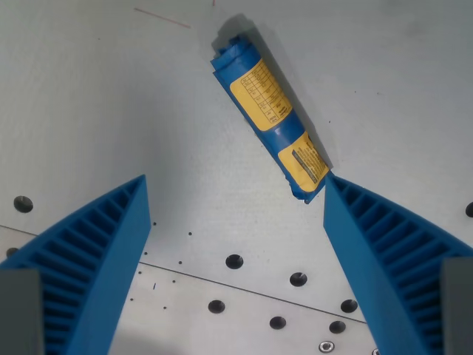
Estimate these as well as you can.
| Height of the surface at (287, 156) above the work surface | 2.7 cm |
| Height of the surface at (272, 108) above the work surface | 2.7 cm |
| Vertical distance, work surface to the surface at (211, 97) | 0.0 cm |
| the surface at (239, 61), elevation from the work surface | 2.6 cm |
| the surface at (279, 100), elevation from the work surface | 2.4 cm |
